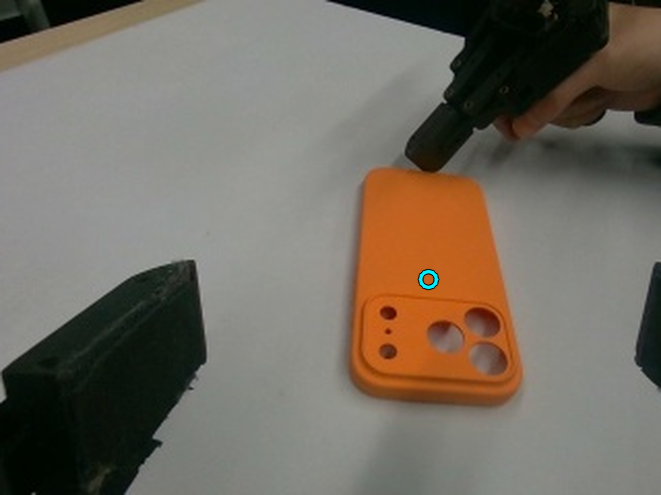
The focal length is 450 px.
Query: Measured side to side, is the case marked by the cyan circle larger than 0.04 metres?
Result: yes
